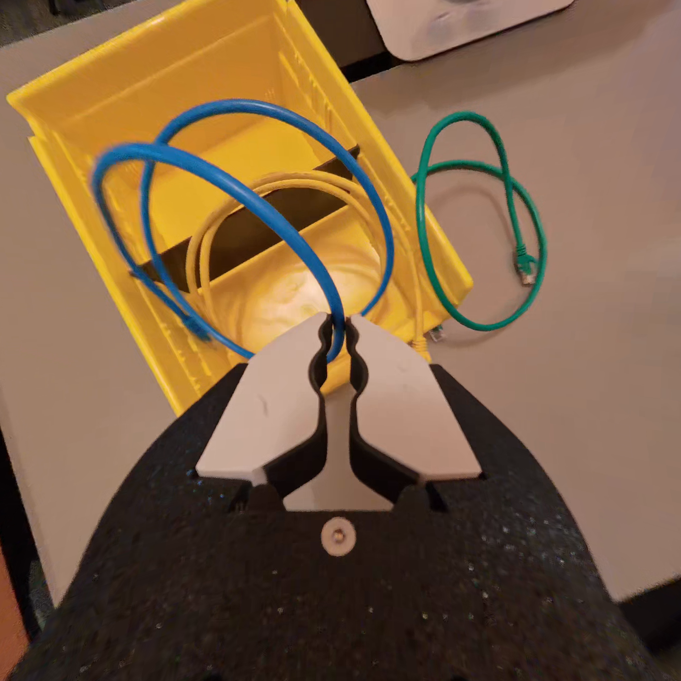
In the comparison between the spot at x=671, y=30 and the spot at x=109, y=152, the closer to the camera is the spot at x=109, y=152.
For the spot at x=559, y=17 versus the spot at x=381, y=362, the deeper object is the spot at x=559, y=17.
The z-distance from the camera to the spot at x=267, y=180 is 0.203 m.
